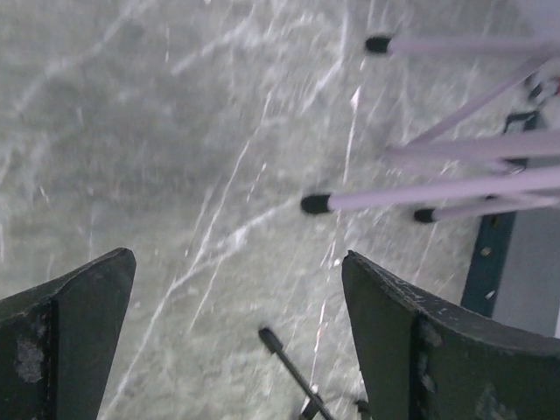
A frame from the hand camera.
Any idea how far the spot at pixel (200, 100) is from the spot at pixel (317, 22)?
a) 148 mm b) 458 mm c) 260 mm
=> a
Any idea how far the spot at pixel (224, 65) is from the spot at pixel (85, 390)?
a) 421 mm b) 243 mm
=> b
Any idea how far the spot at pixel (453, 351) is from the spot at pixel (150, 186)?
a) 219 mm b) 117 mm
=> a
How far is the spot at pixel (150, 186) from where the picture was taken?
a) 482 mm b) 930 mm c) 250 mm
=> c
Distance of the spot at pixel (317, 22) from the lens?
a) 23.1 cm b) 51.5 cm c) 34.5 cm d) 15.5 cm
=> c
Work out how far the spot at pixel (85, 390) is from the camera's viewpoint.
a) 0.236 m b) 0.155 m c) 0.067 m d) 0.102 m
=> d
